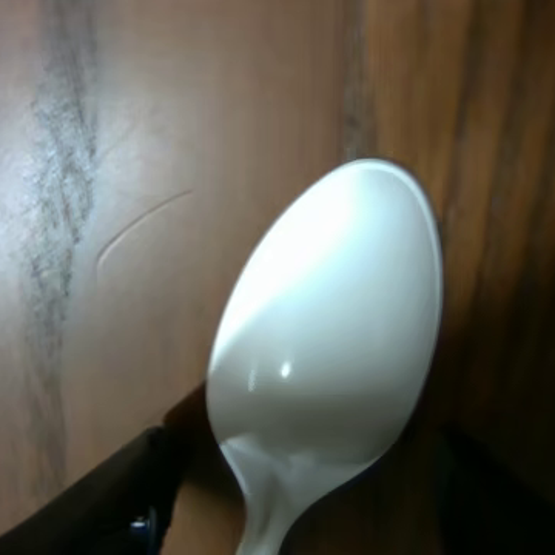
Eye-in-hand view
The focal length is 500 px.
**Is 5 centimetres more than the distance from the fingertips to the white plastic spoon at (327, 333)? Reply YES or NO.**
YES

